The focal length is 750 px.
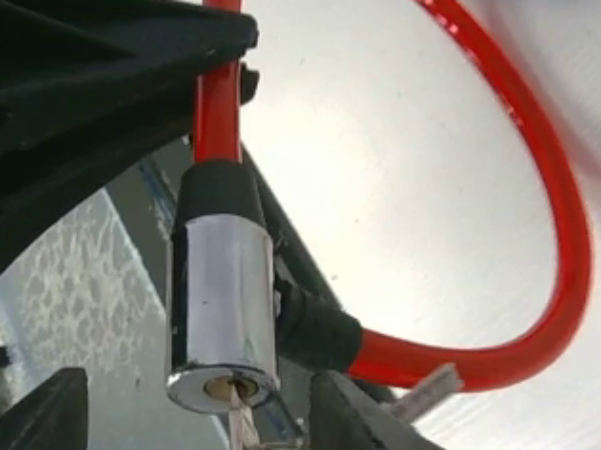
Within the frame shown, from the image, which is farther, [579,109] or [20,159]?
[579,109]

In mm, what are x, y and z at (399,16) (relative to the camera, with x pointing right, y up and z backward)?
(46, 99, -375)

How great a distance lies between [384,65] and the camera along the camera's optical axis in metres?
0.39

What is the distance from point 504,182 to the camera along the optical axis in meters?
0.34

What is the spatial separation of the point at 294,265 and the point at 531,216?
0.18 meters

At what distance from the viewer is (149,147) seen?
21.2 cm

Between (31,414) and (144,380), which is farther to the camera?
(144,380)

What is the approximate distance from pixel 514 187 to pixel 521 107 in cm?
3.5

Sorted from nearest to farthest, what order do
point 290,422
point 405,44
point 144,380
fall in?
1. point 405,44
2. point 290,422
3. point 144,380

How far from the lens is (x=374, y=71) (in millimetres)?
391

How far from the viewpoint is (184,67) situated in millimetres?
201

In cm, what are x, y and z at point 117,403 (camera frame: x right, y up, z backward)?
(-17.1, -16.6, -67.2)

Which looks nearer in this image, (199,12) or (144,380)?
(199,12)

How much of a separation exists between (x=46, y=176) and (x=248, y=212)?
0.201ft

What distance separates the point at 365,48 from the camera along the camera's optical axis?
1.295 ft

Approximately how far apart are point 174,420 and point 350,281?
24.6cm

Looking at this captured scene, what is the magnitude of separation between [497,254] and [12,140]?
0.23 metres

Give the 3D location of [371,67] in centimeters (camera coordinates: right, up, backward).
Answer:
(3.4, 7.8, -39.3)

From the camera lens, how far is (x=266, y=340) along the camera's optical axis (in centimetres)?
15.9

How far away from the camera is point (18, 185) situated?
194 millimetres

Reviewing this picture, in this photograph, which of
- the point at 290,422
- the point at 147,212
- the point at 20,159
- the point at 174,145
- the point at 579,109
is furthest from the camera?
the point at 147,212

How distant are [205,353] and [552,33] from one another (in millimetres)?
229

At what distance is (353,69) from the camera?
15.82 inches
